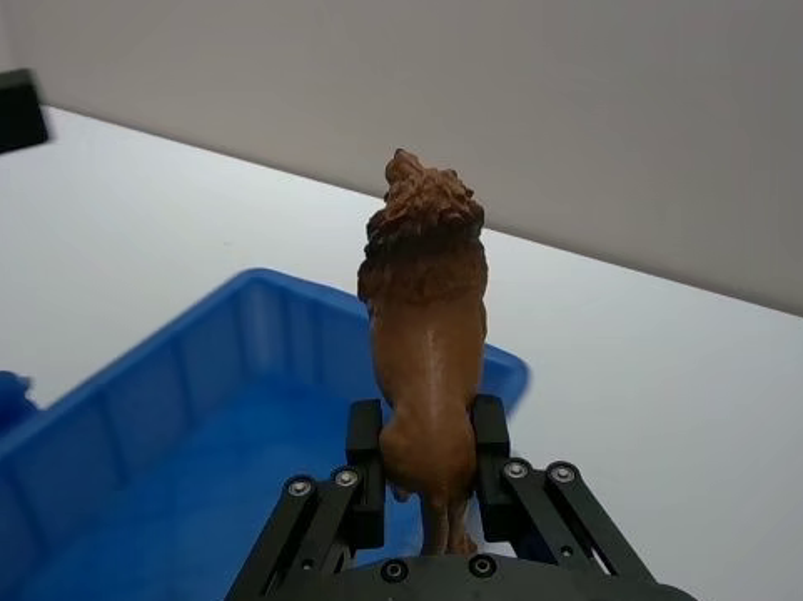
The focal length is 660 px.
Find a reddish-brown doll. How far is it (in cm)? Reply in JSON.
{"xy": [423, 299], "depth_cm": 16.7}
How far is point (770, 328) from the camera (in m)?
0.47
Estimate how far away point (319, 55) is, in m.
0.60
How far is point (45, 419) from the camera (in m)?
0.29
